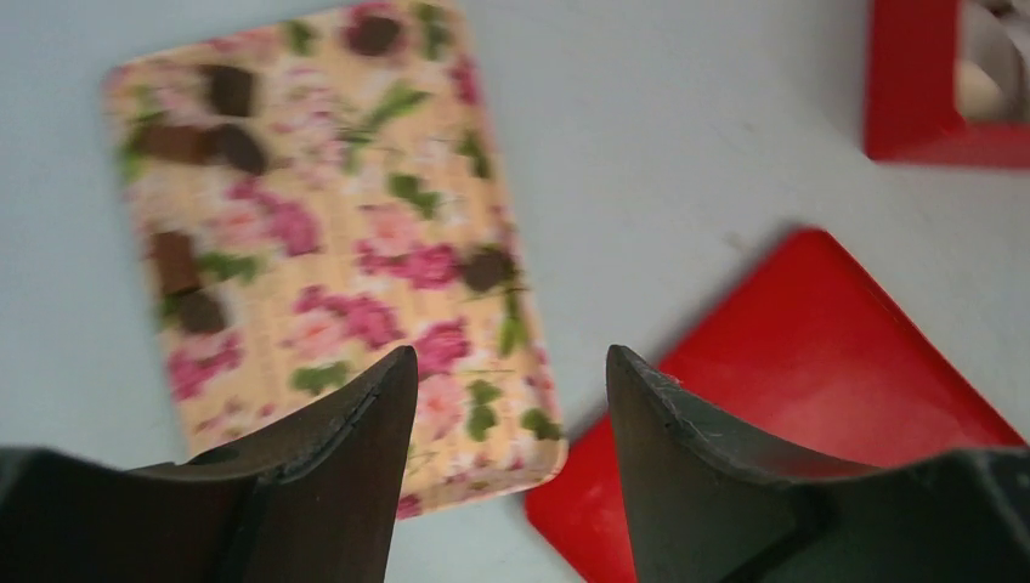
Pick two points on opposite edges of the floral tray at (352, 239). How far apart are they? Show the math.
Real span ≈ 22.0 cm
Edges: (156, 316), (512, 228)
Apparent span = √((512 - 156)² + (316 - 228)²) = 367 px
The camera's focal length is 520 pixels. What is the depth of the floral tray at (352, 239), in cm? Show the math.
Distance from the camera = focal length × real span / apparent span = 520 × 22.0 / 367 = 31.2 cm
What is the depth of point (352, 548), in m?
0.088
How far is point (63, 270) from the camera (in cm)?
31.6
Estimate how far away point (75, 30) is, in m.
0.316
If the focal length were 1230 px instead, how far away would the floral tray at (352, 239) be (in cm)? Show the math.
Distance from the camera = focal length × real span / apparent span = 1230 × 22.0 / 367 = 73.7 cm
